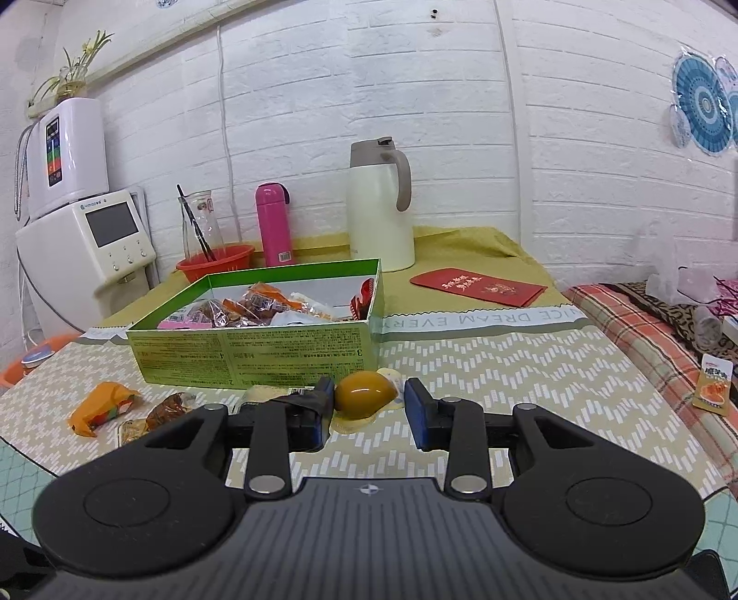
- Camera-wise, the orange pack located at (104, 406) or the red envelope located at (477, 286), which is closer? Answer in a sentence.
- The nearer one is the orange pack.
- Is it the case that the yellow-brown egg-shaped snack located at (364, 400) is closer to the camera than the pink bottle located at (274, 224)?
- Yes.
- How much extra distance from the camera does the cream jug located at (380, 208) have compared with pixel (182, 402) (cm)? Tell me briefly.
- Looks like 37.0 cm.
